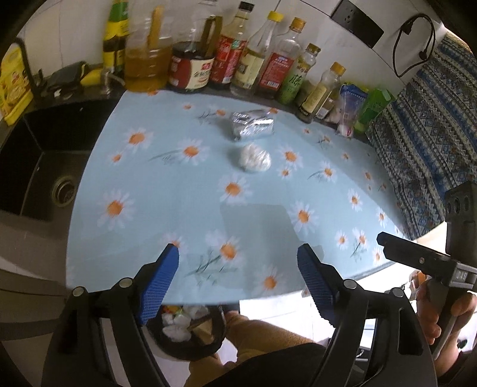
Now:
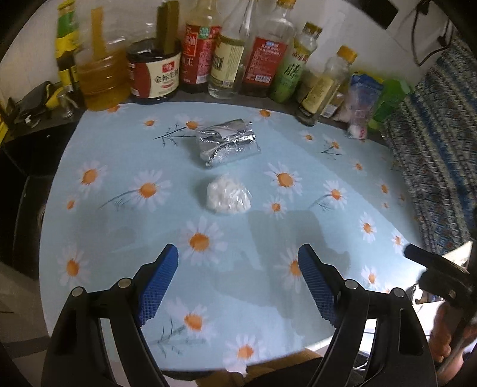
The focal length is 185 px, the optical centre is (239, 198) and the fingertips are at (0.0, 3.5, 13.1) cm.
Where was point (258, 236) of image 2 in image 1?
[274, 190]
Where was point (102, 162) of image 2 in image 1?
[148, 129]
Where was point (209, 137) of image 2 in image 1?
[240, 118]
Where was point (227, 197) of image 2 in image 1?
[256, 156]
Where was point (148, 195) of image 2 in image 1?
[191, 154]
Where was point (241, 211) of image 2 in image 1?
[263, 169]
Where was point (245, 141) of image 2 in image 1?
[266, 124]
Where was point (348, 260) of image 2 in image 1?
[340, 220]
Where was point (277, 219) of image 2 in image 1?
[287, 181]
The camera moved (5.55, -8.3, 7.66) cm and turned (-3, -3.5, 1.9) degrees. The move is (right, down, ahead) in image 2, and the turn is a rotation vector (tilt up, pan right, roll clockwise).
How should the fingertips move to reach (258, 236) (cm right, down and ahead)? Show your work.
Match in image 1: (274, 190)
Lens distortion: small
Without the rotation = (274, 190) rotated by (3, 3.5, -1.9) degrees = (286, 179)
Disparity in y = 179 − 236 = -57 px
Pixels from centre = 179 − 198 = -19 px
Depth = (focal length × move down − pixels from centre × move ahead) / disparity = (185 × (-8.3) − (-19) × 7.66) / (-57) = (-1535.5 − (-145.54)) / (-57) = -1389.96 / (-57) = 24.4 cm
Right of the camera = (x − centre x) × depth / focal length = (258 − 239) × 24.4 / 185 = 2.5 cm
Down from the camera = (y − centre y) × depth / focal length = (236 − 198) × 24.4 / 185 = 5.0 cm
From the fingertips = (right, down, depth) − fingertips = (2.5, 5.0, 24.4) − (0.0, 3.5, 13.1) = (2.5, 1.5, 11.3) cm
Would closing now pinch that exact spot? no
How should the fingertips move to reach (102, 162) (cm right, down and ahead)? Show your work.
Match in image 1: (148, 129)
Lens distortion: too large to triangulate
Depth by eye ≈ 22.2 cm
Right of the camera ≈ -21.0 cm
Down from the camera ≈ -5.5 cm
From the fingertips = (right, down, depth) − fingertips = (-21.0, -5.5, 22.2) − (0.0, 3.5, 13.1) = (-21.0, -9.0, 9.1) cm
Would closing now pinch that exact spot? no
